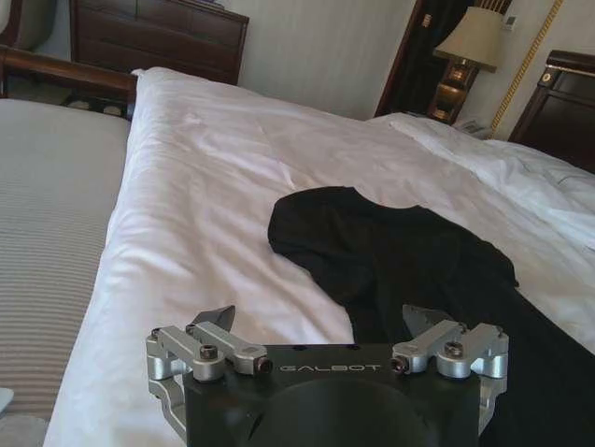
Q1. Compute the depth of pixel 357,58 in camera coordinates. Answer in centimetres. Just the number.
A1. 354.3

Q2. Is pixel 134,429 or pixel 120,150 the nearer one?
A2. pixel 134,429

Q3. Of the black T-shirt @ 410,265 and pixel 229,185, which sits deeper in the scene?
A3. pixel 229,185

